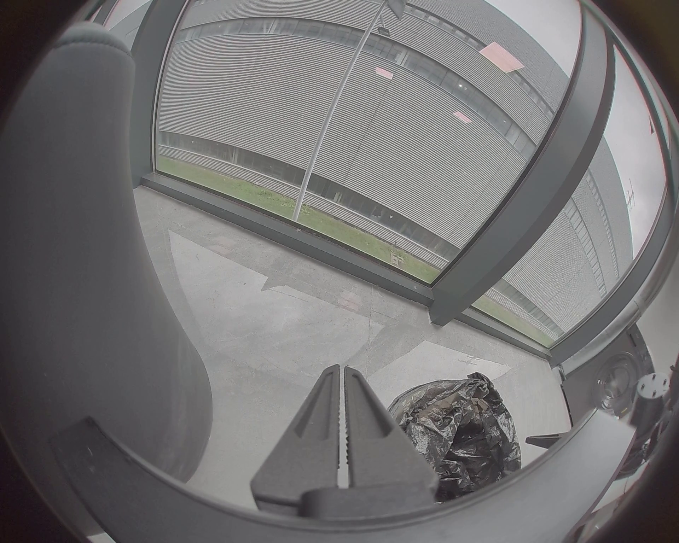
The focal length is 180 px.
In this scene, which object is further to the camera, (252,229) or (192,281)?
(252,229)

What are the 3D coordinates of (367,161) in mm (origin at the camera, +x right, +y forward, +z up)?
(82, 498, 337)

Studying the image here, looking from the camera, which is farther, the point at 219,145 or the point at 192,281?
the point at 219,145

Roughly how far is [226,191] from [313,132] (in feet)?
1.344

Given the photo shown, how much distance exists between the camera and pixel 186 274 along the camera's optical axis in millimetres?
407

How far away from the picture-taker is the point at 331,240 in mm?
681

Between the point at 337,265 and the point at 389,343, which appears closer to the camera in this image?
the point at 389,343

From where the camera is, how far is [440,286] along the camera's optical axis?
678 mm

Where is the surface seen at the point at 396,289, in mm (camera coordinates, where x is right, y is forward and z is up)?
(213, 678, -62)

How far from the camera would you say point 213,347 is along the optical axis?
1.076 ft

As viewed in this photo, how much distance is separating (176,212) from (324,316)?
0.668 metres

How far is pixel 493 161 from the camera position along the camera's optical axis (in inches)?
16.16

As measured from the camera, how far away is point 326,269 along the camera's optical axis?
636 millimetres

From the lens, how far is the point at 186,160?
540 millimetres

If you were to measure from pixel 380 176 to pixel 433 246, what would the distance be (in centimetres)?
31.9

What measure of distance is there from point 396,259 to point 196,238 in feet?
2.352

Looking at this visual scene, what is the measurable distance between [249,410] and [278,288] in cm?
31.6

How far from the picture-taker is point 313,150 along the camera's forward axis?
1.634 ft

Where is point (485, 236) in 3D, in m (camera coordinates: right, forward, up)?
(0.500, 0.525, 0.125)

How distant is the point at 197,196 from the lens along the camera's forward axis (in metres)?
0.566

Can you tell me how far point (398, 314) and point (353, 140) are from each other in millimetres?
581
